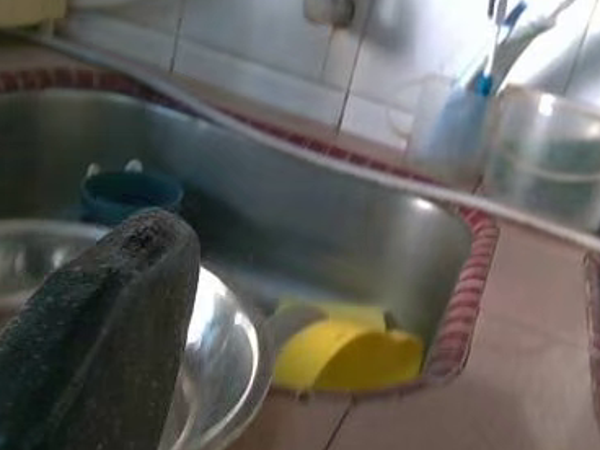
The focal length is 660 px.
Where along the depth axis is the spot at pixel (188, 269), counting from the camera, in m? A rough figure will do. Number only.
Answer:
0.10
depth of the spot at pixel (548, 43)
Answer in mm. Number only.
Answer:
559
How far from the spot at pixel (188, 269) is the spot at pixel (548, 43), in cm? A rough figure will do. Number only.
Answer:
55
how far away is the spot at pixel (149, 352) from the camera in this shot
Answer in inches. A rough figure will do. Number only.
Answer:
3
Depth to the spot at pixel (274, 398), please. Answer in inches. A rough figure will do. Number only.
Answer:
10
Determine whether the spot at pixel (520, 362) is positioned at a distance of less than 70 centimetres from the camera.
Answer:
yes
